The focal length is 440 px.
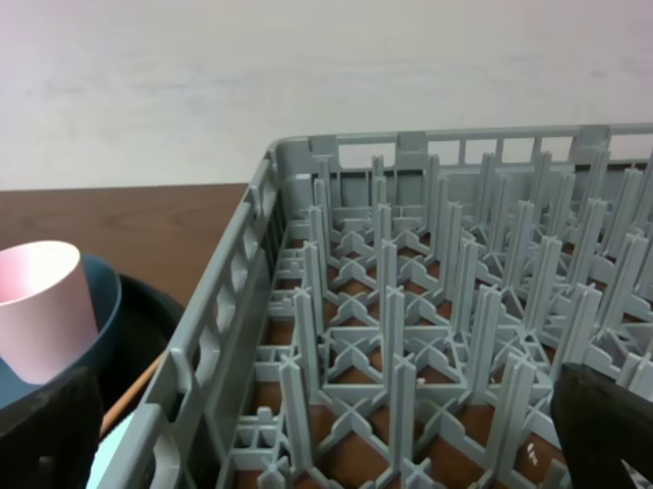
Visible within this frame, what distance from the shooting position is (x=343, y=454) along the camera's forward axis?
0.251 metres

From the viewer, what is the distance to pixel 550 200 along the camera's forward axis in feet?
1.424

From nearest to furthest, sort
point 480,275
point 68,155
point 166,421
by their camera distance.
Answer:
1. point 166,421
2. point 480,275
3. point 68,155

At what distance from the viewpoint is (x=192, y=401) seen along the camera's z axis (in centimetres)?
20.8

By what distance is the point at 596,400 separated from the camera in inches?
3.10

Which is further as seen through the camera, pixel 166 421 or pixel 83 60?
pixel 83 60

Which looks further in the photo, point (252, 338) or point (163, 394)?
point (252, 338)

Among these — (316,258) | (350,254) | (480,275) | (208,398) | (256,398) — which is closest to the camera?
(208,398)

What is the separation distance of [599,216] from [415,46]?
296 mm

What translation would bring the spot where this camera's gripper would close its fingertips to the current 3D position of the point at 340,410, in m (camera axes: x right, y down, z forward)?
(0.009, 0.068, 0.177)

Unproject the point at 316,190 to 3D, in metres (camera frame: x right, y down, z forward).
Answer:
(-0.010, -0.054, 0.442)

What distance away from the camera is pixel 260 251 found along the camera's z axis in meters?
0.351

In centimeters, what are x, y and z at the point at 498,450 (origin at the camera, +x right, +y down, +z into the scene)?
(9.1, 10.9, 23.2)

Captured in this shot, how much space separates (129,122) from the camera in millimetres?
599

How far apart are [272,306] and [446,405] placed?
157mm

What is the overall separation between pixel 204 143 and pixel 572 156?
45.0 cm

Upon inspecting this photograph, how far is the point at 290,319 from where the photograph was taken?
0.358m

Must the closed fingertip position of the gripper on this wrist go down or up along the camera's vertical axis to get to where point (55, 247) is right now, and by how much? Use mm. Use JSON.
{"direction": "up", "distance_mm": 32}

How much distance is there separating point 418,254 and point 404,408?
21.5cm

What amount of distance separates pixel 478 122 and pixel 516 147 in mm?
78

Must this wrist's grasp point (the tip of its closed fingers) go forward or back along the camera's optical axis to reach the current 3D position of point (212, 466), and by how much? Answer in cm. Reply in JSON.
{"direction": "forward", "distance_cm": 13.5}

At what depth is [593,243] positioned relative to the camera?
0.354 meters

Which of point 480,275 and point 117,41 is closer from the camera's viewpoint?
point 480,275

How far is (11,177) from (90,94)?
7.90 inches

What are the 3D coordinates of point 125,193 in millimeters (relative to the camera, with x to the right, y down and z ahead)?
(-285, -73, 627)

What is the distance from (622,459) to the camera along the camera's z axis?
0.242ft

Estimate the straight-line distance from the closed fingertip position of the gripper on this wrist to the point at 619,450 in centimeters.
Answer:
5.4
